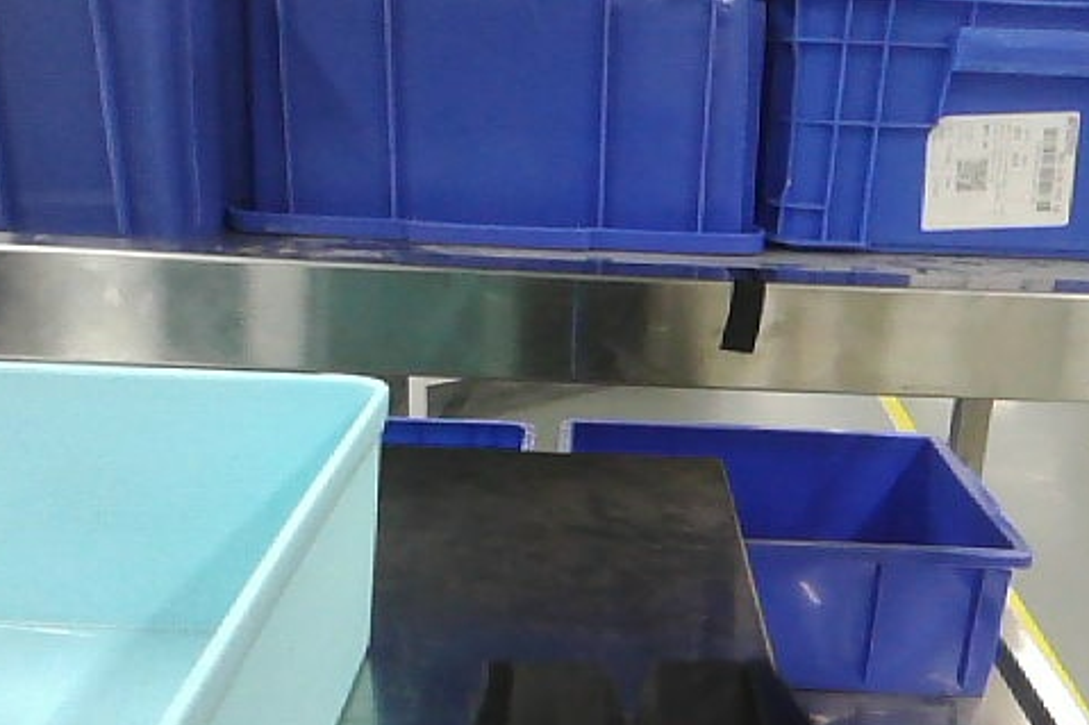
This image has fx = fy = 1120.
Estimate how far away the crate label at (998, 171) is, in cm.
73.4
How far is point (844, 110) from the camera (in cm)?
73.0
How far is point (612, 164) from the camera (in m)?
0.743
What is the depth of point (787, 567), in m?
1.152
